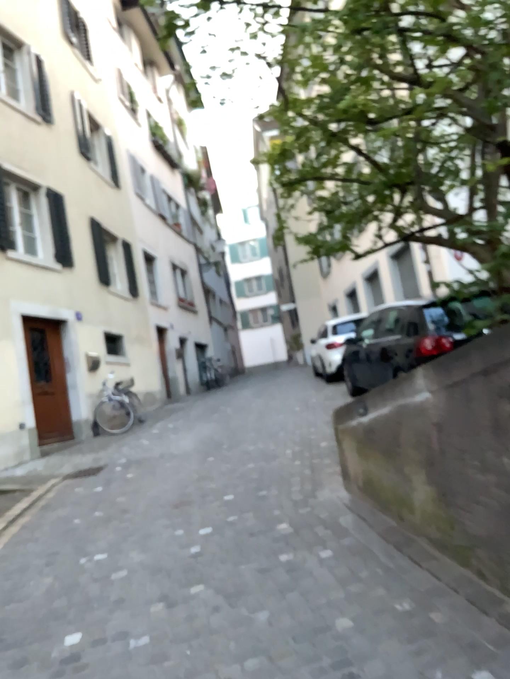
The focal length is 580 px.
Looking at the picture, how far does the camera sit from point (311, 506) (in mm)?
4199

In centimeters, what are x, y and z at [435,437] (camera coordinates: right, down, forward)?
(98, 57, 310)

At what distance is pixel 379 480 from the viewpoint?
3814 millimetres

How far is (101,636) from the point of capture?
9.74ft

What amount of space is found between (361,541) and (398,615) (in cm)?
87

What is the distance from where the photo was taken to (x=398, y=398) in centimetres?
347

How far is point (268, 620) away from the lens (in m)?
2.80

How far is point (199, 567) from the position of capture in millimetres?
3543

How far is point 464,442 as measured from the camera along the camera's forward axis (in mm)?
2834

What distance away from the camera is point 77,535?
182 inches

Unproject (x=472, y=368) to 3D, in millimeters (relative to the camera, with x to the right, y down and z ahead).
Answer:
(1071, 179, 2814)

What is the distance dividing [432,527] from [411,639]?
2.72ft

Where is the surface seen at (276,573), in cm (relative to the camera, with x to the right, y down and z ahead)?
(13, 137, 328)

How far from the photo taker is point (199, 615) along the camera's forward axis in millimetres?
2979
